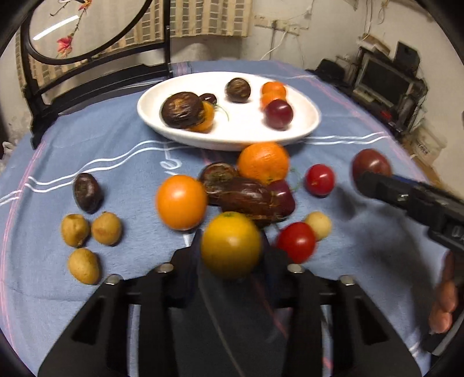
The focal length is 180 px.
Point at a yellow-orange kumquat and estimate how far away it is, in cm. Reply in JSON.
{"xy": [231, 244], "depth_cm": 8.9}
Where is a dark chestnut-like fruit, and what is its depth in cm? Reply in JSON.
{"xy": [88, 191], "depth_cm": 11.9}
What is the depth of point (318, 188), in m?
0.147
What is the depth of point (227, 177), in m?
0.138
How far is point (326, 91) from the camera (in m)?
0.369
